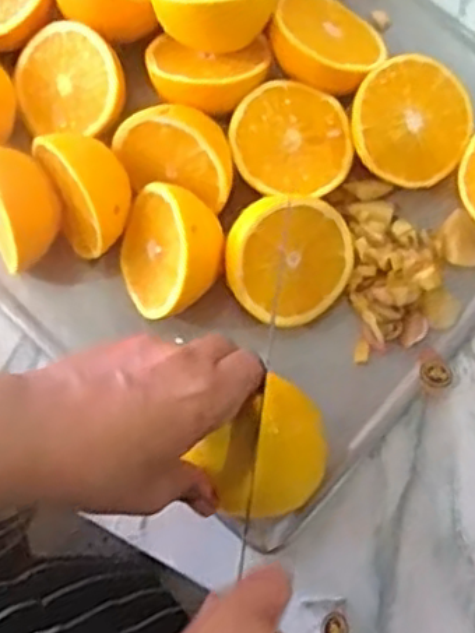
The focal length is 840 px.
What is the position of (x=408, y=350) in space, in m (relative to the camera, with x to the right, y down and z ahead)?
(0.101, 0.020, 0.493)

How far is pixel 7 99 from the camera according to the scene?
521mm

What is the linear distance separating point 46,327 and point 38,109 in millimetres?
135

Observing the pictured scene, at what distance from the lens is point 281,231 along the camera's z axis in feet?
1.503

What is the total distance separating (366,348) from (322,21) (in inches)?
7.97

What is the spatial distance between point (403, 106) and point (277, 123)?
0.246 feet

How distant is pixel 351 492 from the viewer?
0.486 m

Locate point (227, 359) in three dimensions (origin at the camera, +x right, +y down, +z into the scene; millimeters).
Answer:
(-5, 20, 402)

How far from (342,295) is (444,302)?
2.47 inches

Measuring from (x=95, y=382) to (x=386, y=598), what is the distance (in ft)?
0.718

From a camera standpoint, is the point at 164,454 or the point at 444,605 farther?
the point at 444,605

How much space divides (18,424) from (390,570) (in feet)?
0.774

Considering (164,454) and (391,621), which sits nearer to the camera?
(164,454)

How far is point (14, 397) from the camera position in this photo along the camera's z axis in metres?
0.360

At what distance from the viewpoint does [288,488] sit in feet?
1.436

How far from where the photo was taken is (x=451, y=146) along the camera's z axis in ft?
1.617

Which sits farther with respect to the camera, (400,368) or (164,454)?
(400,368)

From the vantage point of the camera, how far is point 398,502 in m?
0.486

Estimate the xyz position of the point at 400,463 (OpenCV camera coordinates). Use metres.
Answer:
(0.095, 0.085, 0.489)

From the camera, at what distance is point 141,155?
48.3 centimetres

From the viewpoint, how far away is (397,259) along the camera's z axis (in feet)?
1.624
